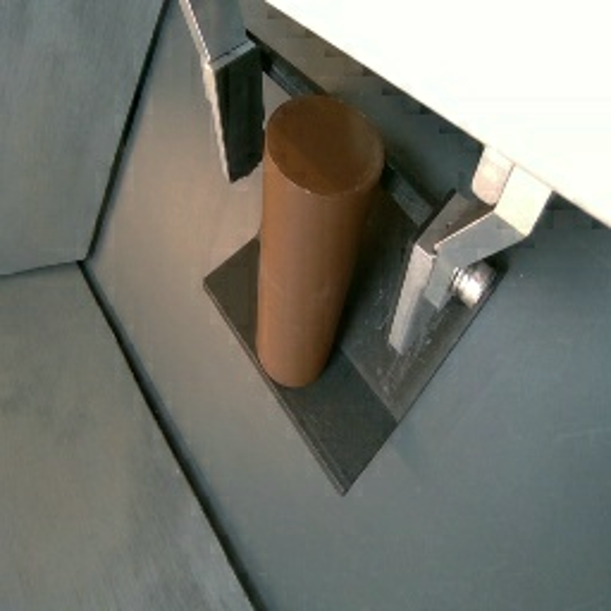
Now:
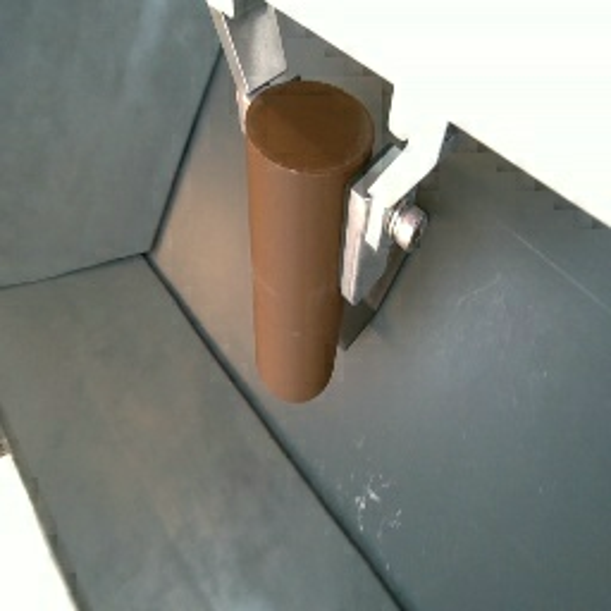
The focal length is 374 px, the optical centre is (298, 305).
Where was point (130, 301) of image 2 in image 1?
[53, 328]
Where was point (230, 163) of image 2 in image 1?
[185, 148]
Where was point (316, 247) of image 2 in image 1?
moved
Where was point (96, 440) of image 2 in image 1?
out of view
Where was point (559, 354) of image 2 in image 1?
out of view
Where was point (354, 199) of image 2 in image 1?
moved
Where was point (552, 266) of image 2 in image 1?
out of view
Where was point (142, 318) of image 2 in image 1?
[66, 354]
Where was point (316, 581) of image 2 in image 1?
out of view
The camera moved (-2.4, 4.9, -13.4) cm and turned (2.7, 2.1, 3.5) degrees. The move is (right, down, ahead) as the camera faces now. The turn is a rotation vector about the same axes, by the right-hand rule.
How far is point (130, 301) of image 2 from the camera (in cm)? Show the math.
In image 1: (53, 328)
Lens distortion: small
Without the rotation = (53, 328) rotated by (-2.7, -2.1, -3.5) degrees = (34, 362)
Shift in x = 34 - 130 = -96 px
Pixels from centre = 34 - 298 = -264 px
Depth = (focal length · move right - pixels from centre · move ahead) / shift = (374 · (-2.4) - (-264) · (-13.4)) / (-96) = (-897.6 - 3537.6) / (-96) = -4435.2 / (-96) = 46.2 cm
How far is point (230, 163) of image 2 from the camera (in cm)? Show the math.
In image 1: (185, 148)
Lens distortion: small, but non-square pixels can throw off triangulation
Depth by eye ≈ 41.2 cm
